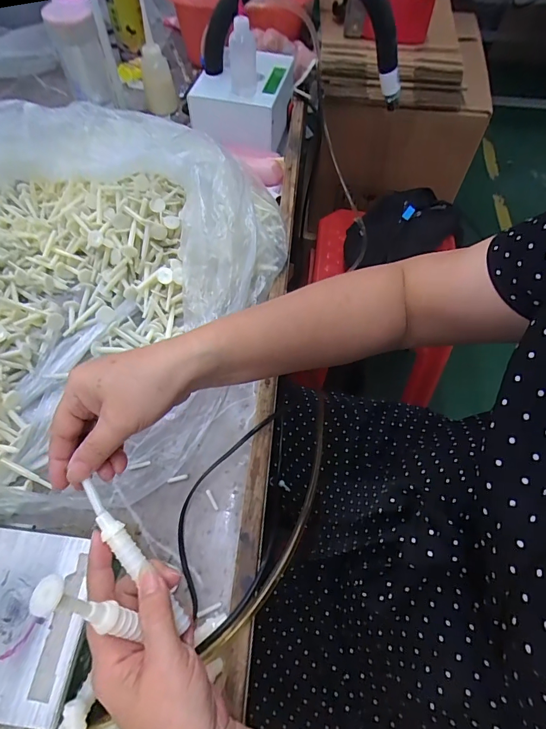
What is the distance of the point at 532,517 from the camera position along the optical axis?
7.45 inches

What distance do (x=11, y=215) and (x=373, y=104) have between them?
2.140ft

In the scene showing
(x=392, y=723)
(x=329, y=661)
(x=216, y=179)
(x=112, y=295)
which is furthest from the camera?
(x=112, y=295)

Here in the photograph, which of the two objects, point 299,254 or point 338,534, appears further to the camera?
point 299,254

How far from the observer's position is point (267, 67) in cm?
66.1

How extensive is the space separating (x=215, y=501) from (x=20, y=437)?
0.211 m

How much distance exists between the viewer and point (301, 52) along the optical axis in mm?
748

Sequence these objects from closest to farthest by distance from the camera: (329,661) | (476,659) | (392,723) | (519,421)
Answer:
1. (519,421)
2. (476,659)
3. (392,723)
4. (329,661)

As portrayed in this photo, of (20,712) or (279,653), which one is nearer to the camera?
(20,712)

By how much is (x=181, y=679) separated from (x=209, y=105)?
670mm

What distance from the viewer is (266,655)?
1.359ft

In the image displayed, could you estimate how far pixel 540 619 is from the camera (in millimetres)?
171

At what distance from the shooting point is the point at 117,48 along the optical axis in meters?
0.839

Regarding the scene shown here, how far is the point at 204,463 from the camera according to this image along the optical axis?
42.4cm

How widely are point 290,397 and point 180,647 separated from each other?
34.4 cm

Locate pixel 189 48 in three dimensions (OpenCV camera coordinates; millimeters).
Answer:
(-168, -638, 831)

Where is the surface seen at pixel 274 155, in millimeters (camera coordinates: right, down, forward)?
(3, -307, 603)

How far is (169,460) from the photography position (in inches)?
16.58

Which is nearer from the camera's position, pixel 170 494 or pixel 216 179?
pixel 170 494

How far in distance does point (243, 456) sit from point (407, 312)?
21.9 cm

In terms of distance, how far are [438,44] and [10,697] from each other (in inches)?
39.14

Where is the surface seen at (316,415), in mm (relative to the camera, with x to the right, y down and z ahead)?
(57, 67, 534)

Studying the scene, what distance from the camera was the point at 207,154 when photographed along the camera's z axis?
0.450m
